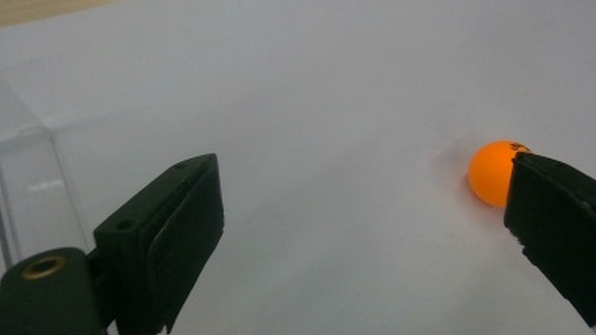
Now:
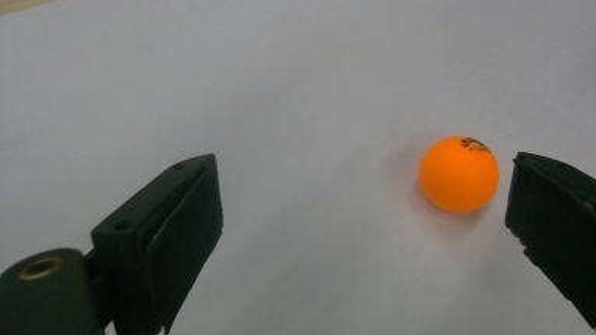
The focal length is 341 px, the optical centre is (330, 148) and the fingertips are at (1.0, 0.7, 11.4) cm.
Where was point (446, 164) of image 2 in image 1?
[496, 164]
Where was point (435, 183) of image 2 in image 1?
[484, 181]
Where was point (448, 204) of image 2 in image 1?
[494, 199]
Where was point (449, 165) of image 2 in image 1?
[499, 165]
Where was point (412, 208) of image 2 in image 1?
[456, 204]
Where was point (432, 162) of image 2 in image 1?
[482, 162]
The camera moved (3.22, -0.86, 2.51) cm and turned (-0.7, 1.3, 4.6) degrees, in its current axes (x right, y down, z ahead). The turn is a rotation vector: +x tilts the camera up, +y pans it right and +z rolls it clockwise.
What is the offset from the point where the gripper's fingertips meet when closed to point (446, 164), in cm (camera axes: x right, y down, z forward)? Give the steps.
Match in image 1: (496, 164)
Lens distortion: small
With the camera's turn undone = (496, 164) rotated by (0.7, -1.3, -4.6) degrees = (487, 147)
Shift in x = 487 - 446 = 41 px
Pixels from centre = 487 - 330 = 157 px
Depth = (focal length * move right - pixels from centre * move ahead) / shift = (341 * 3.22 - 157 * 2.51) / 41 = (1098.02 - 394.07) / 41 = 703.95 / 41 = 17.2 cm
Right of the camera = (x - centre x) * depth / focal length = (446 - 330) * 17.2 / 341 = 5.9 cm
Down from the camera = (y - centre y) * depth / focal length = (164 - 148) * 17.2 / 341 = 0.8 cm
From the fingertips = (right, down, depth) - fingertips = (5.9, 0.8, 17.2) - (1.0, 0.7, 11.4) = (4.9, 0.1, 5.8) cm
Between the fingers? no
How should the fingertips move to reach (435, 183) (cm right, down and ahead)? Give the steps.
Match in image 1: (484, 181)
Lens distortion: small
With the camera's turn undone = (484, 181) rotated by (0.7, -1.3, -4.6) degrees = (477, 164)
Shift in x = 477 - 435 = 42 px
Pixels from centre = 477 - 330 = 147 px
Depth = (focal length * move right - pixels from centre * move ahead) / shift = (341 * 3.22 - 147 * 2.51) / 42 = (1098.02 - 368.97) / 42 = 729.05 / 42 = 17.4 cm
Right of the camera = (x - centre x) * depth / focal length = (435 - 330) * 17.4 / 341 = 5.4 cm
Down from the camera = (y - centre y) * depth / focal length = (183 - 148) * 17.4 / 341 = 1.8 cm
From the fingertips = (right, down, depth) - fingertips = (5.4, 1.8, 17.4) - (1.0, 0.7, 11.4) = (4.4, 1.1, 6.0) cm
Between the fingers? no
